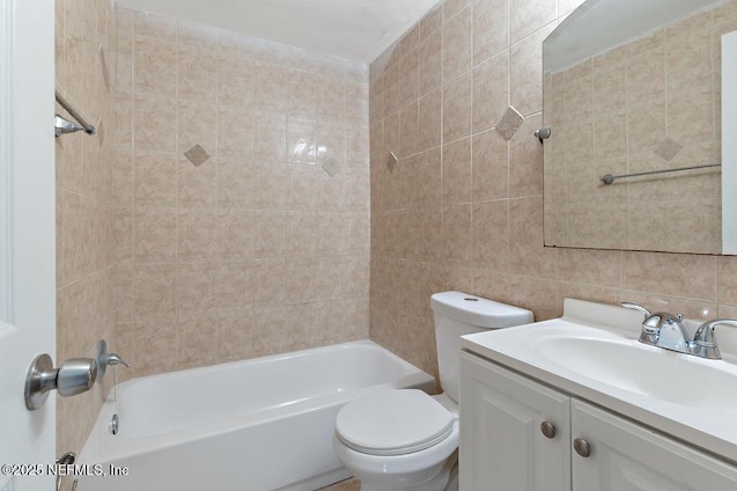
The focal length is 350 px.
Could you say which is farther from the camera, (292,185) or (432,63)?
(292,185)

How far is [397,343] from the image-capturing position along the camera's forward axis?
217cm

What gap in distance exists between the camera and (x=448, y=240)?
173 cm

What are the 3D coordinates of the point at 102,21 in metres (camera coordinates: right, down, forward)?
(-1.17, -0.98, 1.52)

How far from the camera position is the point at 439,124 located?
5.84ft

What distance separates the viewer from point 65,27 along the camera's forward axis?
3.47 feet

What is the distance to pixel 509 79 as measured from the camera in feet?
4.53

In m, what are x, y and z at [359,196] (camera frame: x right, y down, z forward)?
(-0.06, -0.34, 2.40)

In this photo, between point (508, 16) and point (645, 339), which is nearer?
point (645, 339)

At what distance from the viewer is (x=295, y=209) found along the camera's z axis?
7.24 feet

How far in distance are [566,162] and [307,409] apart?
1.43m

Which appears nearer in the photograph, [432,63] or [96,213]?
[96,213]

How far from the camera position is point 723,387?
0.74m

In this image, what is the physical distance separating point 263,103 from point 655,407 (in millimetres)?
2199

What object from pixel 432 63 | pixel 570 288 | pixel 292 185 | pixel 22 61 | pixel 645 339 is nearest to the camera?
pixel 22 61

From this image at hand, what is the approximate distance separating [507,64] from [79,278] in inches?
69.5

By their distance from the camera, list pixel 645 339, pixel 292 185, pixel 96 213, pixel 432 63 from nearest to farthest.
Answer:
1. pixel 645 339
2. pixel 96 213
3. pixel 432 63
4. pixel 292 185

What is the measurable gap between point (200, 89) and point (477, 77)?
149 centimetres

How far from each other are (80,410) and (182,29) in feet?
6.21

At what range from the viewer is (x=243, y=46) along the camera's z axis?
2.05m

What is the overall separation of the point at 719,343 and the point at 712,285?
141 mm

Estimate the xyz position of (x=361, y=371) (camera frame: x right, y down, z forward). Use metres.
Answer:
(-0.05, 0.84, 2.32)

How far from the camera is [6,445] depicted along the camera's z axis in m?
0.38
